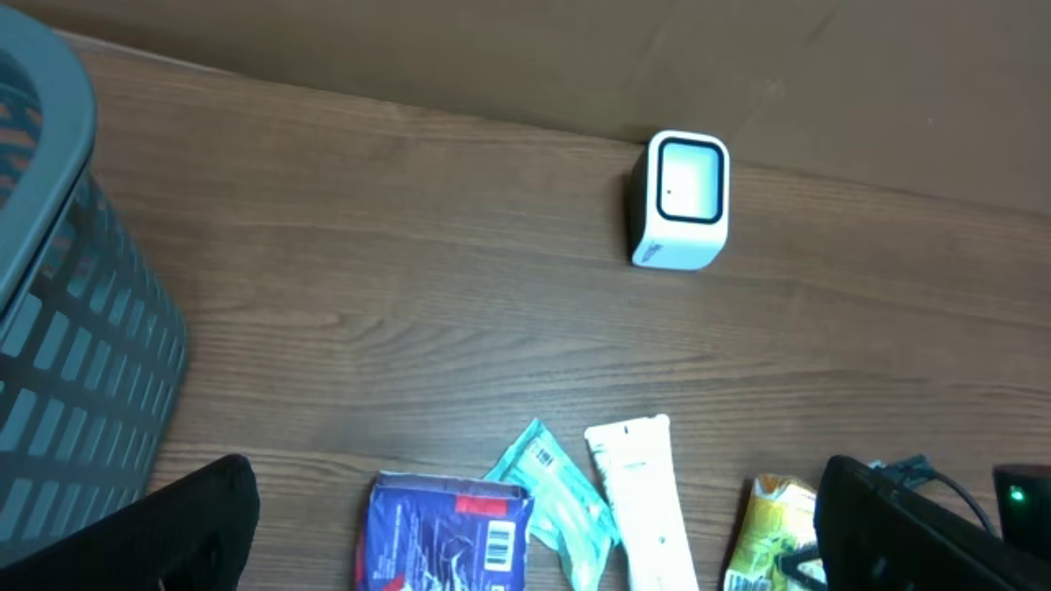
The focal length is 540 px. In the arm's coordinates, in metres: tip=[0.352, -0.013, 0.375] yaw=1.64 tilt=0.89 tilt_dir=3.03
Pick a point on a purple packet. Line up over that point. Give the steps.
Purple packet: at (444, 540)
Spot straight below the gripper: (426, 516)
Offset right in the picture ≈ 0.014 m
Offset up in the picture ≈ -0.016 m
Picture right, in the arm's axes = (cos(yaw), sin(yaw)) = (cos(1.64), sin(1.64)) = (-0.069, 0.998)
Picture up, in the arm's axes = (-sin(yaw), cos(yaw)) = (-0.998, -0.069)
Move = offset right × picture right + offset up × picture up = 0.014 × (-0.069, 0.998) + (-0.016) × (-0.998, -0.069) = (0.015, 0.015) m
New position = tip + move = (0.352, -0.013) + (0.015, 0.015) = (0.367, 0.002) m
Length of the move = √(0.015² + 0.015²) = 0.021 m
Lined up to begin with (within 0.02 m)? 0.021 ≥ 0.02, so no
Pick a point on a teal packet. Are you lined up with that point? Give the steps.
Teal packet: at (570, 524)
Spot straight below the gripper: (426, 516)
Offset right in the picture ≈ 0.118 m
Offset up in the picture ≈ -0.003 m
Picture right, in the arm's axes = (cos(yaw), sin(yaw)) = (cos(1.64), sin(1.64)) = (-0.069, 0.998)
Picture up, in the arm's axes = (-sin(yaw), cos(yaw)) = (-0.998, -0.069)
Move = offset right × picture right + offset up × picture up = 0.118 × (-0.069, 0.998) + (-0.003) × (-0.998, -0.069) = (-0.005, 0.118) m
New position = tip + move = (0.352, -0.013) + (-0.005, 0.118) = (0.347, 0.105) m
Length of the move = √((-0.005)² + 0.118²) = 0.118 m
Lined up (within 0.02 m)? 0.118 ≥ 0.02, so no
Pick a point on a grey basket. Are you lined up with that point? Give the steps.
Grey basket: at (92, 325)
Spot straight below the gripper: (426, 516)
Offset right in the picture ≈ -0.187 m
Offset up in the picture ≈ 0.087 m
Picture right, in the arm's axes = (cos(yaw), sin(yaw)) = (cos(1.64), sin(1.64)) = (-0.069, 0.998)
Picture up, in the arm's axes = (-sin(yaw), cos(yaw)) = (-0.998, -0.069)
Move = offset right × picture right + offset up × picture up = -0.187 × (-0.069, 0.998) + 0.087 × (-0.998, -0.069) = (-0.074, -0.193) m
New position = tip + move = (0.352, -0.013) + (-0.074, -0.193) = (0.278, -0.206) m
Length of the move = √((-0.074)² + (-0.193)²) = 0.207 m
Lined up (within 0.02 m)? 0.207 ≥ 0.02, so no
